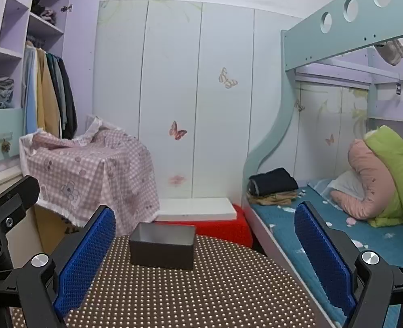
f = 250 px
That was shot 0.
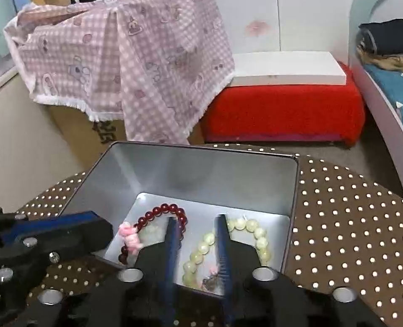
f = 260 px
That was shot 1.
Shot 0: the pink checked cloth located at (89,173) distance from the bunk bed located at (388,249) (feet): 5
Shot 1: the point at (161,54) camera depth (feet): 2
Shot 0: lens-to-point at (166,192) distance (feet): 6
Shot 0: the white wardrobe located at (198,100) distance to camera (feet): 6
